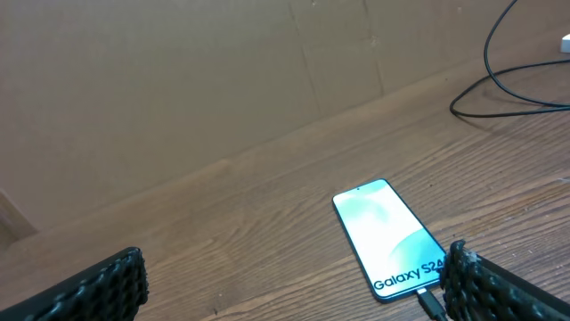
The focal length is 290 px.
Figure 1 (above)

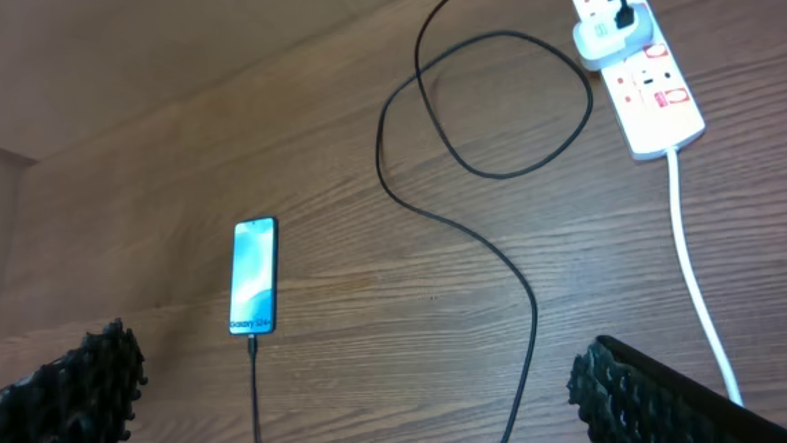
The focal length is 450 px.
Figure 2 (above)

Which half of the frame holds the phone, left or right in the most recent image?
left

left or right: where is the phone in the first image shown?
right

